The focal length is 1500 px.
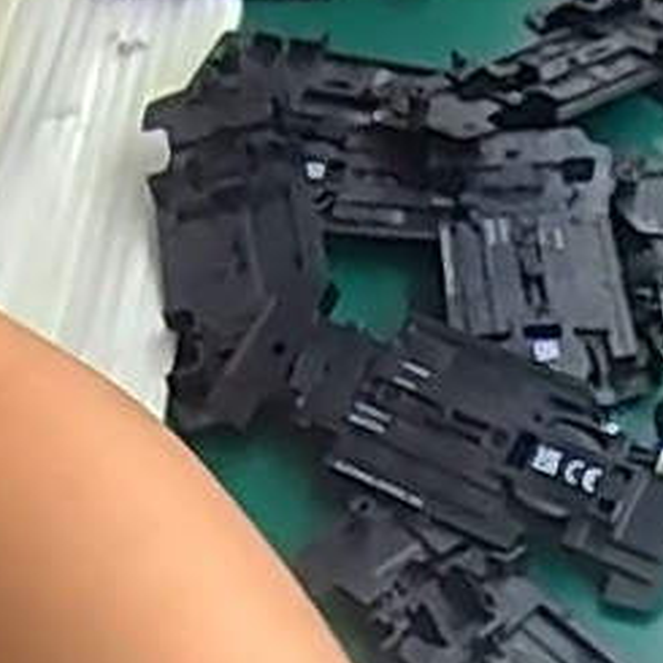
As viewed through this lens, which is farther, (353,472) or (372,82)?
(372,82)

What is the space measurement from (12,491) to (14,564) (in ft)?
0.05

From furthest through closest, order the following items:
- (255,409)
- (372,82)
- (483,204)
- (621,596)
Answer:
(372,82)
(483,204)
(255,409)
(621,596)

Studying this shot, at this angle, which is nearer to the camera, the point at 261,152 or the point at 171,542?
the point at 171,542

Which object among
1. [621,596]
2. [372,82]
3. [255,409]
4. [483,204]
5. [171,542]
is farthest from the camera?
[372,82]

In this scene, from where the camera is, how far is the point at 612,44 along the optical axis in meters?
0.49

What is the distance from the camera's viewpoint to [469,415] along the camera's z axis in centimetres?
37.5

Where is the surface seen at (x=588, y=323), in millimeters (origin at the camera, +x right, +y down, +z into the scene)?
(68, -2, 402)

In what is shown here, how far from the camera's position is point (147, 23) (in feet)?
1.77

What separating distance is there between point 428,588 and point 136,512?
92 millimetres

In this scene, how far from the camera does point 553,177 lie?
17.34 inches

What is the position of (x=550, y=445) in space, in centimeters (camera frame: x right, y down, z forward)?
(5.3, 2.8, 36.6)

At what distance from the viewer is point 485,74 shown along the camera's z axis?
46.8cm

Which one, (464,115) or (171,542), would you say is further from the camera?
(464,115)

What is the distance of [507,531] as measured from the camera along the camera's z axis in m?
0.36

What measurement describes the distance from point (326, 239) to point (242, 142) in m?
0.04

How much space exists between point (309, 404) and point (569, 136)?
12.2 cm

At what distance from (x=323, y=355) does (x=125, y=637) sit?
4.85 inches

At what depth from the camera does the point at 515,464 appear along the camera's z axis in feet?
1.20

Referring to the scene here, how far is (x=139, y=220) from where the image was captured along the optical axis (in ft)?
1.49

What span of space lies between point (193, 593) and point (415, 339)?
0.406 ft

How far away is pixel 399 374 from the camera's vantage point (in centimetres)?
38.3

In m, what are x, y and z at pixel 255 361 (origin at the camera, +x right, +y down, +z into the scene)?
(-0.020, 0.008, 0.398)
